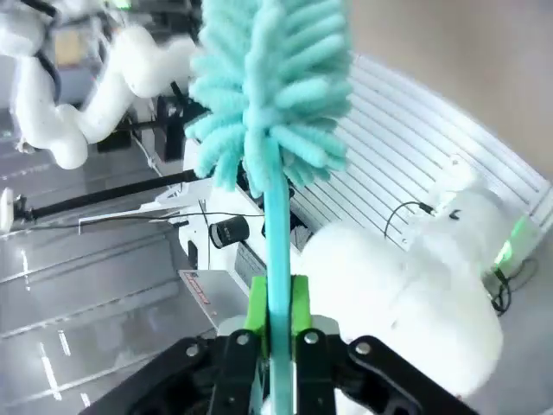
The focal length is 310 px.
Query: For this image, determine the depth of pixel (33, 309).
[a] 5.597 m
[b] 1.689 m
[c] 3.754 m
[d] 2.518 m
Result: [d]
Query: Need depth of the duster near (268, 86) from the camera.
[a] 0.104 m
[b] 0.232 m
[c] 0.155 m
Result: [a]
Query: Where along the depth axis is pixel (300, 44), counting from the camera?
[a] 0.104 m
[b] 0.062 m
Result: [a]
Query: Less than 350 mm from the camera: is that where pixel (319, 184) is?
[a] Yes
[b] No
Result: [b]
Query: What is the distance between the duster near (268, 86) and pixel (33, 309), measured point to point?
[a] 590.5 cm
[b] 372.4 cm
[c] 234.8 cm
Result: [b]
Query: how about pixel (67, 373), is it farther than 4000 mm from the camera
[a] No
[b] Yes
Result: [a]
